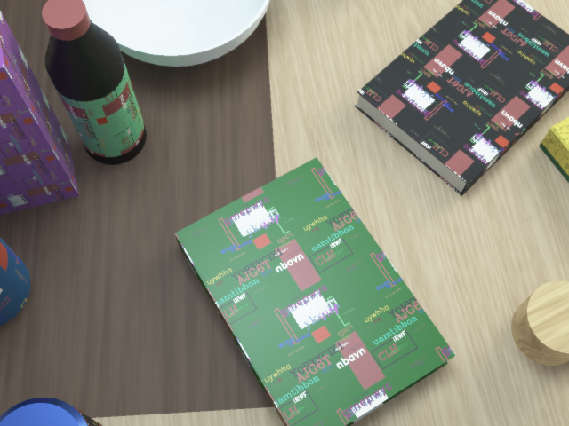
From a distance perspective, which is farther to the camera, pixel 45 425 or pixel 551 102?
pixel 551 102

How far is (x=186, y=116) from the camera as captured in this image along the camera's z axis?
0.675m

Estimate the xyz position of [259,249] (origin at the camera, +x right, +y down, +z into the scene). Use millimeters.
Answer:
(-20, 30, 593)

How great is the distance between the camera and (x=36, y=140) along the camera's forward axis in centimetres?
54.8

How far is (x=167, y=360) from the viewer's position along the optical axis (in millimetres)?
584

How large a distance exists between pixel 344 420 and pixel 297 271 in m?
0.120

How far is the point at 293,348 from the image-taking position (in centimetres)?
56.1

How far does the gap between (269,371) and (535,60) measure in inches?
14.69

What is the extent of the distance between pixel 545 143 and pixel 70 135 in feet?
1.394

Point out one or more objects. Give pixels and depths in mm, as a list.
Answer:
- bottle (92, 83): 543 mm

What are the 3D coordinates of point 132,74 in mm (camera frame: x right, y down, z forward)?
(-142, -130, 693)

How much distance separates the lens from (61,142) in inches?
24.43

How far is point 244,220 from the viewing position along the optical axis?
1.981 feet

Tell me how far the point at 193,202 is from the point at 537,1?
0.398m

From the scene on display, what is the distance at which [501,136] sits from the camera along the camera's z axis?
0.642 m

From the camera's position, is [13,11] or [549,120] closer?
[549,120]

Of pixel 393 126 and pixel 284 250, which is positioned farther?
pixel 393 126

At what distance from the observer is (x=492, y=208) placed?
64.1 cm
